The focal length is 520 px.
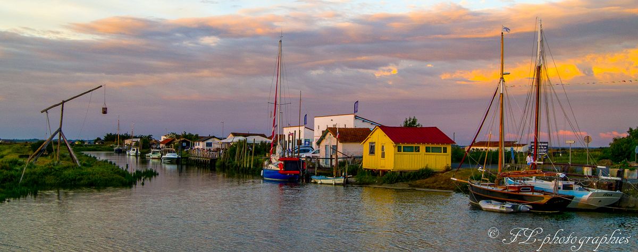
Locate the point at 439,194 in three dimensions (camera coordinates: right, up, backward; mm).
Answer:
(7809, -4482, -33906)

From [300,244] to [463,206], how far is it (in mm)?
12321

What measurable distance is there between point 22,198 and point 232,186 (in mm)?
16054

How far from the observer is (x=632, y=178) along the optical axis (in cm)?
2966

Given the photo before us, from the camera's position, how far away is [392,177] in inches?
1549

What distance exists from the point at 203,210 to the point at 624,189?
21.9 metres

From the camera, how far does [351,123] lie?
6238 cm

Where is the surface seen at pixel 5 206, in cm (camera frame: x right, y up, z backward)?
(-1631, -418, -2722)

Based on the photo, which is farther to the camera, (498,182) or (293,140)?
(293,140)

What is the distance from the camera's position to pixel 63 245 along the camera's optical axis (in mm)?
18953

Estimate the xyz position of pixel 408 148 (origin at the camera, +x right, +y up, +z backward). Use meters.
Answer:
(6.80, -1.74, -39.91)

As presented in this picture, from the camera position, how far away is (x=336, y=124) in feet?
206

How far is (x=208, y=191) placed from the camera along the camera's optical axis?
38594 millimetres

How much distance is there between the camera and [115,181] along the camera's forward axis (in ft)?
130

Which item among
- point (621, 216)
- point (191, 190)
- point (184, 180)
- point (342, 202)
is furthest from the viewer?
point (184, 180)

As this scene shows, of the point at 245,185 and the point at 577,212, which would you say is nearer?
the point at 577,212

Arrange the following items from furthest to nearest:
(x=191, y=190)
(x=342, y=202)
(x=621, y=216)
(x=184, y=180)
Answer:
(x=184, y=180) > (x=191, y=190) > (x=342, y=202) > (x=621, y=216)

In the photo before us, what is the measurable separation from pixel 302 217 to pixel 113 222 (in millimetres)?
8763

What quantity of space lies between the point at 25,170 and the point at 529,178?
33942 millimetres

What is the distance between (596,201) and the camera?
25859mm

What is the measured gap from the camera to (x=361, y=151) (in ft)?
167

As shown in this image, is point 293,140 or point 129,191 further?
point 293,140

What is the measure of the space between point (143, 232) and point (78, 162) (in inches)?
958
